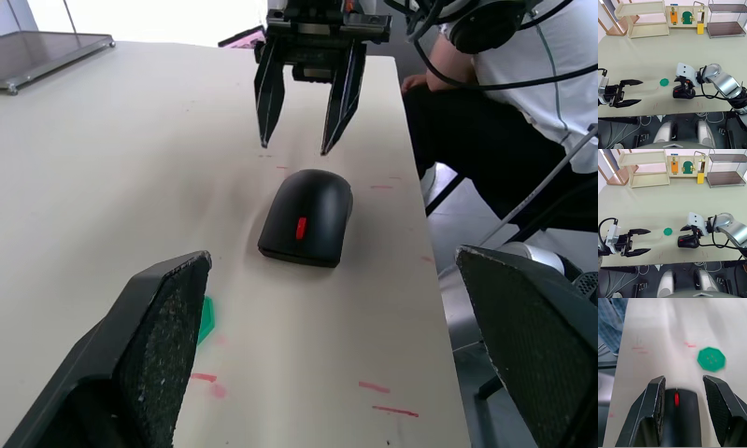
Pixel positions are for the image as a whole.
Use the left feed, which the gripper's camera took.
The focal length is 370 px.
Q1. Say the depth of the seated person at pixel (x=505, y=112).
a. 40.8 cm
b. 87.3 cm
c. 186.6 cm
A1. b.

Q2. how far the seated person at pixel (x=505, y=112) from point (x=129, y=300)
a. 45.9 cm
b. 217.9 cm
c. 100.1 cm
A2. c.

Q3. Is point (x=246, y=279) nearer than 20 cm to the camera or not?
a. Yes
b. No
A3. b.

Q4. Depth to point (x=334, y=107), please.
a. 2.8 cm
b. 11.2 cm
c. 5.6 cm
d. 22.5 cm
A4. d.

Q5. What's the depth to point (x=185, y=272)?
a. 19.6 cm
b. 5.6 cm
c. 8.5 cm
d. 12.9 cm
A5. c.

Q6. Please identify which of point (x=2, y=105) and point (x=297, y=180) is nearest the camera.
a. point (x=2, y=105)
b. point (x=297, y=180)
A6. b.

